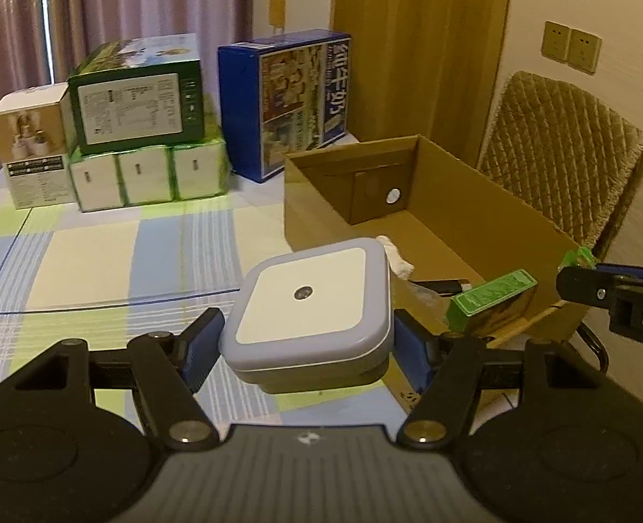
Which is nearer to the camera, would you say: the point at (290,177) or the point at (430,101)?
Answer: That's the point at (290,177).
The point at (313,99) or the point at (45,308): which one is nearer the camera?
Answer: The point at (45,308), I think.
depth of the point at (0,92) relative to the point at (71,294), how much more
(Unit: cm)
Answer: By about 67.2 cm.
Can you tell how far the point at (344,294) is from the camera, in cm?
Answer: It's roughly 13.8 cm from the lens.
